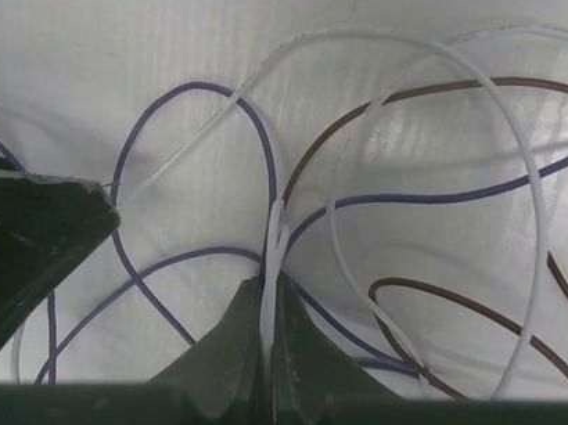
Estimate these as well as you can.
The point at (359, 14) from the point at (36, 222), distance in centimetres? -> about 9.1 cm
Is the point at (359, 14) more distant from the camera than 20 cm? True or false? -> false
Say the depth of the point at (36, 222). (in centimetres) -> about 11.9 cm
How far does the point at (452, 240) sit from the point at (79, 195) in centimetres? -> about 9.2 cm
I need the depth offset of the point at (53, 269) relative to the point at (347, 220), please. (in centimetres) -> about -2.4 cm
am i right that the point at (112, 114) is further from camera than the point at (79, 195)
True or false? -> true
